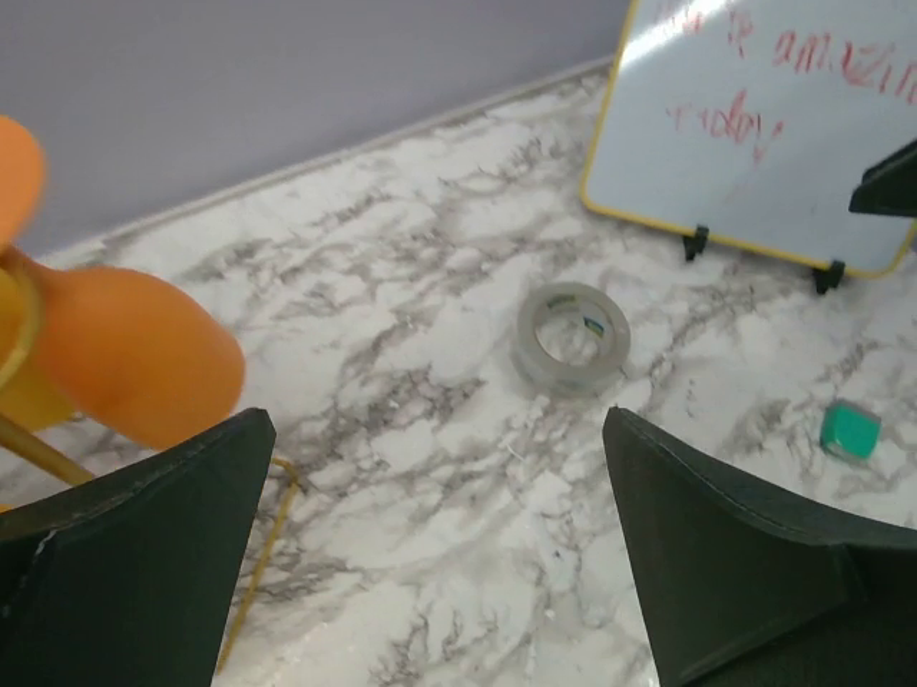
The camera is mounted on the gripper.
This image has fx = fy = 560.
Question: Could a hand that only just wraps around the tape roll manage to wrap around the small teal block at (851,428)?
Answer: Yes

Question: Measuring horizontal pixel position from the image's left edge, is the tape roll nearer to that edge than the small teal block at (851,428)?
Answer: Yes

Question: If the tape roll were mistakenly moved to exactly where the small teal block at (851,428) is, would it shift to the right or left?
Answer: Right

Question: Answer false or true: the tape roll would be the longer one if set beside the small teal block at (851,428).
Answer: True

